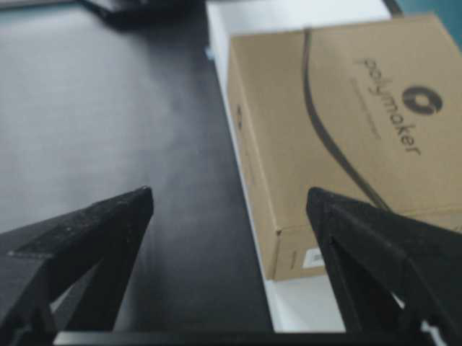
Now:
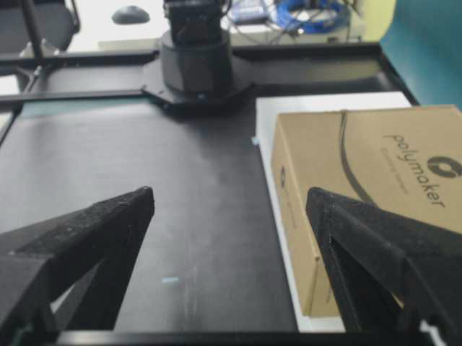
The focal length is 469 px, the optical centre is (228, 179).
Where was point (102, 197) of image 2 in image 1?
[41, 137]
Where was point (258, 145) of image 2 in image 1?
[212, 59]
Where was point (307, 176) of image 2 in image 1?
[266, 127]
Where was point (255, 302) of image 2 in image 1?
[218, 252]
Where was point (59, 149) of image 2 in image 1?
out of view
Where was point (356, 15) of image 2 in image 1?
out of view
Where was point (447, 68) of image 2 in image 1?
out of view
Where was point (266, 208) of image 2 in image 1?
[225, 139]
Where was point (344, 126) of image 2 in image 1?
[308, 50]
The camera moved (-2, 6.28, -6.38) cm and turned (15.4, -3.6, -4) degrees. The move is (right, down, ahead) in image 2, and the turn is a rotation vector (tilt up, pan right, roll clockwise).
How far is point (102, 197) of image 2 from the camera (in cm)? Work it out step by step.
In image 1: (41, 137)
Lens distortion: small
Corrected for the turn = (41, 137) rotated by (-15.4, 3.6, 4) degrees = (72, 252)
Shift in y = 252 - 197 = 55 px
Pixels from centre = 252 - 179 = 73 px
Depth = (focal length * move down - pixels from centre * move ahead) / shift = (469 * 6.28 - 73 * (-6.38)) / 55 = (2945.32 - (-465.74)) / 55 = 3411.06 / 55 = 62.0 cm
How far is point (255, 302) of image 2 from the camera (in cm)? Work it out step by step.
In image 1: (218, 252)
Lens distortion: small
Corrected for the turn = (218, 252) rotated by (-15.4, 3.6, 4) degrees = (238, 390)
Shift in y = 390 - 302 = 88 px
Pixels from centre = 390 - 179 = 211 px
Depth = (focal length * move down - pixels from centre * move ahead) / shift = (469 * 6.28 - 211 * (-6.38)) / 88 = (2945.32 - (-1346.18)) / 88 = 4291.5 / 88 = 48.8 cm
